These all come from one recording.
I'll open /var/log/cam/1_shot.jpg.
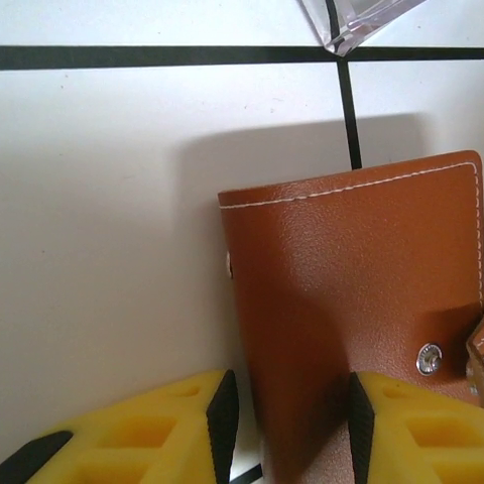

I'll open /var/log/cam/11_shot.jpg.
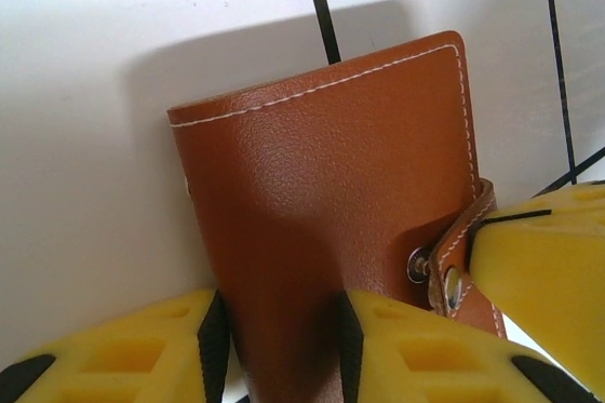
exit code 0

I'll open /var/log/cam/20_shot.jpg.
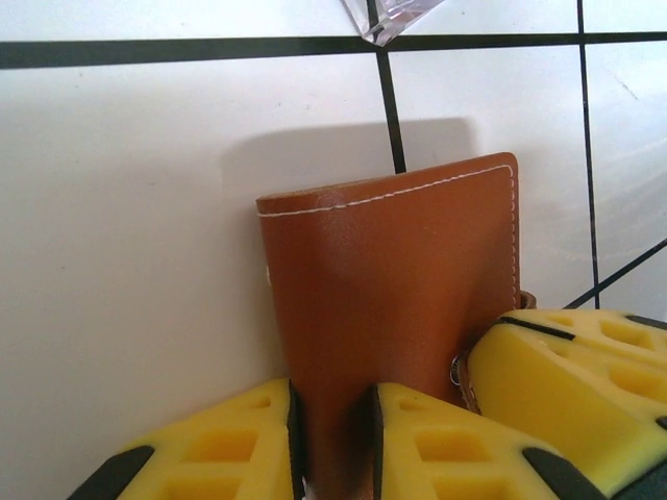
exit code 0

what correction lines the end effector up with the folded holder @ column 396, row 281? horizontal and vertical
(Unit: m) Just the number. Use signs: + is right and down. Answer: [0.012, -0.028]
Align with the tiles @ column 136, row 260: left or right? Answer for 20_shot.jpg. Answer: left
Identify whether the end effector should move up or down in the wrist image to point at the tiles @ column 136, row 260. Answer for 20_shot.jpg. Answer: up
